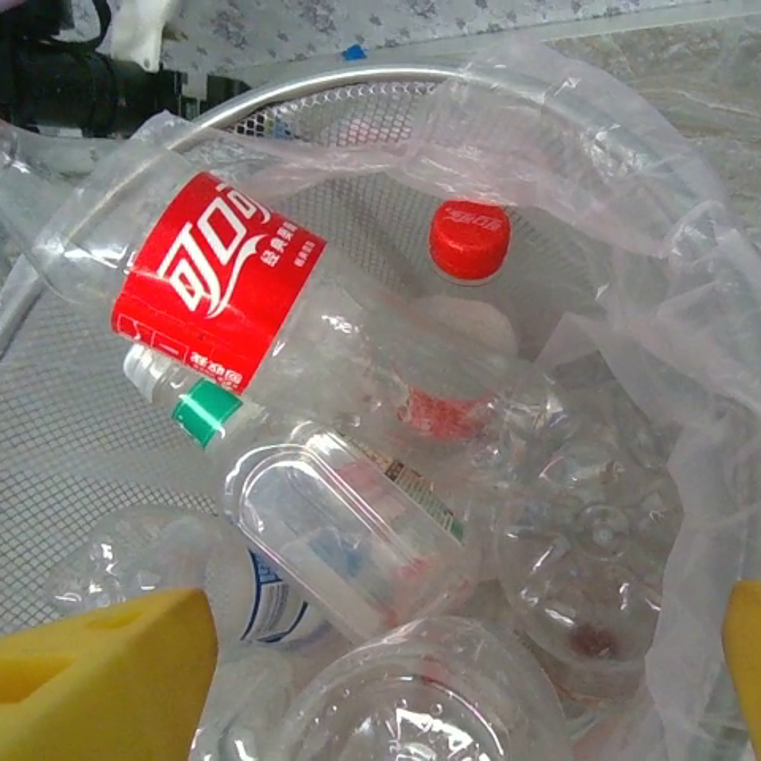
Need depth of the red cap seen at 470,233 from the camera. Roughly 22.7 centimeters
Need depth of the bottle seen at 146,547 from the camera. Roughly 20.1 centimeters
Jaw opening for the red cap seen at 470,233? Roughly 2.9 centimeters
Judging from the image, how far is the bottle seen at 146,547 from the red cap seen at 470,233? Roughly 15.4 centimeters
